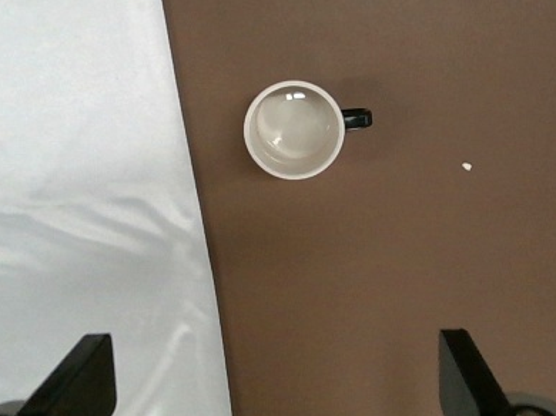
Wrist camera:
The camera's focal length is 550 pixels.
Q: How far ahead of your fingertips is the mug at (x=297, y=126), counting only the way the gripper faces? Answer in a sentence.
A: To be level with the mug at (x=297, y=126), the gripper must still advance 436mm.
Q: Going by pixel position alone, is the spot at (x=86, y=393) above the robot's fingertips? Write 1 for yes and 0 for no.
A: 0.
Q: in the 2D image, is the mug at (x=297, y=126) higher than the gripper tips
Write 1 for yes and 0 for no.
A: 1.
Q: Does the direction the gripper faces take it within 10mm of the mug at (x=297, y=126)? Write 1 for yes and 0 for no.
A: 0
